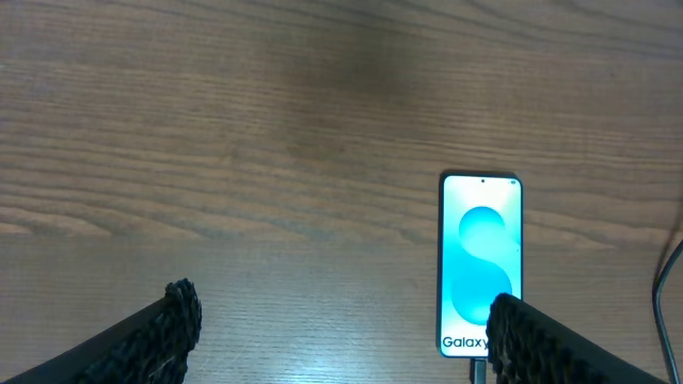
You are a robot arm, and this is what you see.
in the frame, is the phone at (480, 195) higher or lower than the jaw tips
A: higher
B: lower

A

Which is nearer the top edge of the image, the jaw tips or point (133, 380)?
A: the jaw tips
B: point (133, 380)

A

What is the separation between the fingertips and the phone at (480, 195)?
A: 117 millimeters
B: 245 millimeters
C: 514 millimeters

B

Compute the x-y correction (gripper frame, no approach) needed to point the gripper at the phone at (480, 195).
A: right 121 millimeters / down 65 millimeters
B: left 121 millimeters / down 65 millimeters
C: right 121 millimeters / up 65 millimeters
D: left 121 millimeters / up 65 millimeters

A

